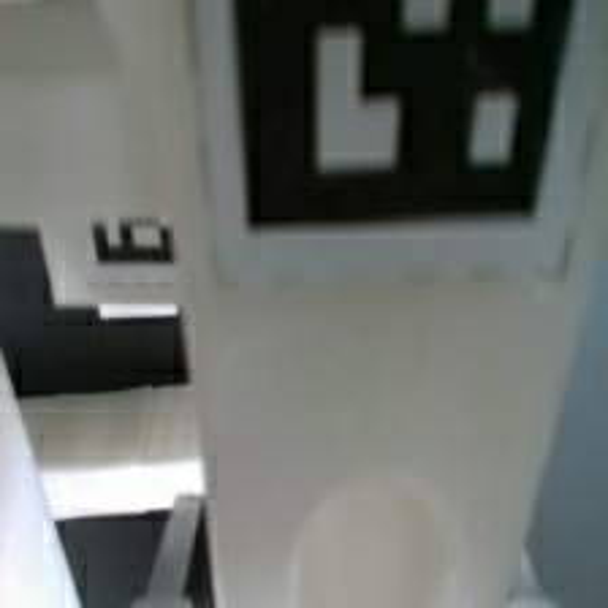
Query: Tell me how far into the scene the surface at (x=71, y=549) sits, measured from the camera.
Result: Roughly 27.4 centimetres
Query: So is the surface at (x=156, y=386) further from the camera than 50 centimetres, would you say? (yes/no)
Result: No
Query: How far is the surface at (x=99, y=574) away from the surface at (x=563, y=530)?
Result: Roughly 31.1 centimetres
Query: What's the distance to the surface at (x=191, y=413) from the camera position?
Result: Roughly 22.1 centimetres
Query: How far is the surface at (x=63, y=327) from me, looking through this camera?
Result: Roughly 21.3 centimetres
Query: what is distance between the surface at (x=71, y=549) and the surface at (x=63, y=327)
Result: Roughly 10.7 centimetres
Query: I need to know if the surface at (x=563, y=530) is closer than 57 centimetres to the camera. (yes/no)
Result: Yes
